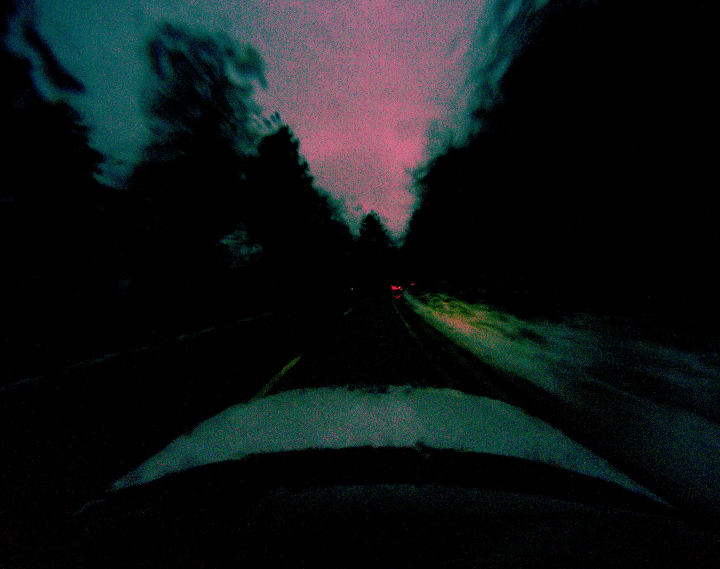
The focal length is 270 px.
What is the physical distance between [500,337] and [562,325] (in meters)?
1.66

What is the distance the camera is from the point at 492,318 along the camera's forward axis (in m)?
8.17

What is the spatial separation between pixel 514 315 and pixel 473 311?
96.5 inches

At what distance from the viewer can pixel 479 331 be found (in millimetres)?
8123

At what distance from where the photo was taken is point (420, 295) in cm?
2402

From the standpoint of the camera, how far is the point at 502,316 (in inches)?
309

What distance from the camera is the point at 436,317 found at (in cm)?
1250

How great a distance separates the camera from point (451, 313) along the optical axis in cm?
1146

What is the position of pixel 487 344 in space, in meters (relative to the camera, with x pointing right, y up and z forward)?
(3.18, -1.60, 7.01)

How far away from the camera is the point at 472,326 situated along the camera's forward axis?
887 cm

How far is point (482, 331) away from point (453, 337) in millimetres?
1528

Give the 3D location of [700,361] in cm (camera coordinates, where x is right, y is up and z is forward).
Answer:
(392, -91, 315)

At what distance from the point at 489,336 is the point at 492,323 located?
0.51 meters

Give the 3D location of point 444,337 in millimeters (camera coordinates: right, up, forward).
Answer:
(2184, -1472, 7389)

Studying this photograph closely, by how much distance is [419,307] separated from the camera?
57.2 ft

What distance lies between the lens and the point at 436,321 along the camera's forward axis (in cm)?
1160
